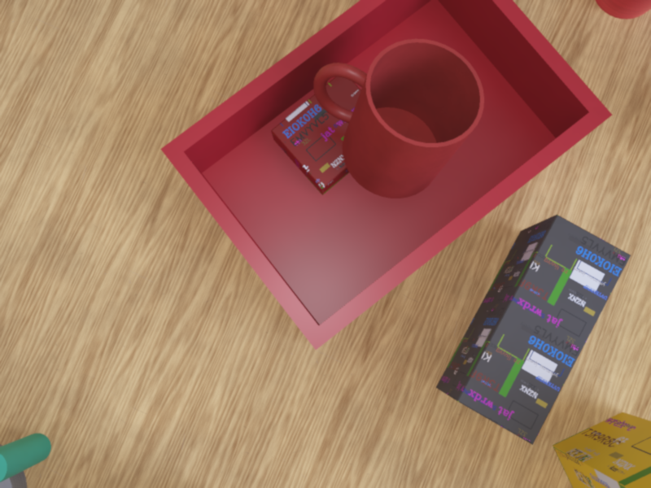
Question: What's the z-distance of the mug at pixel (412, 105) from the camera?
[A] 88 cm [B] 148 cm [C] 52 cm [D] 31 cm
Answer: C

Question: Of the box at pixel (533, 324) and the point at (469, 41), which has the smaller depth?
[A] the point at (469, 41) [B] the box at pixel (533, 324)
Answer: B

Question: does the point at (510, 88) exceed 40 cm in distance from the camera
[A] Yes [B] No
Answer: A

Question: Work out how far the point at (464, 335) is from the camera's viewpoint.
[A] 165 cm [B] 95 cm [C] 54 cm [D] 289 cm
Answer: C

